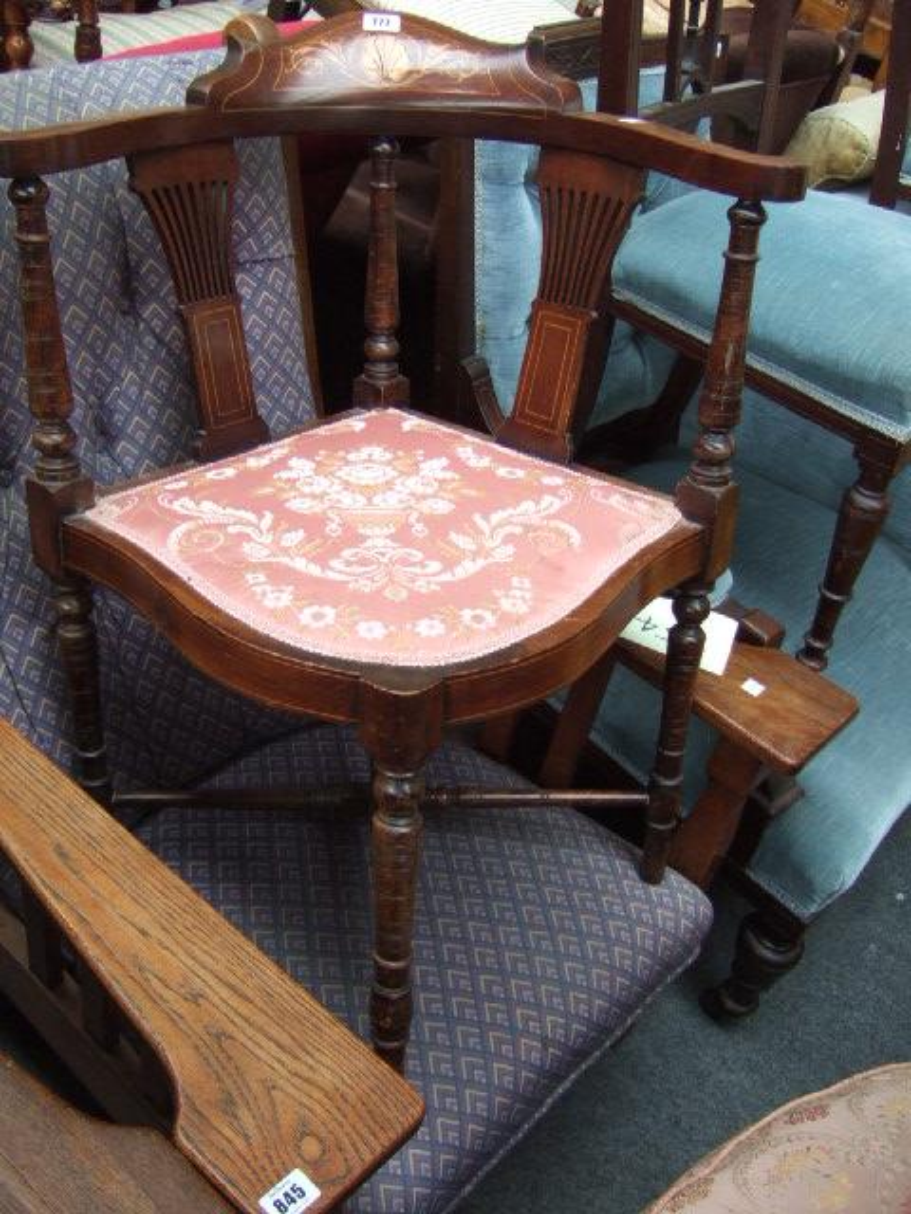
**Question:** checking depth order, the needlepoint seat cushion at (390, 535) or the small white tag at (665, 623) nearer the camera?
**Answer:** The needlepoint seat cushion

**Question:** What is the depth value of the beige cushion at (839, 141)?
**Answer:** 290.2 cm

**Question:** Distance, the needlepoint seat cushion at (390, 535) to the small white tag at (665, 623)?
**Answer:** 44.7 cm

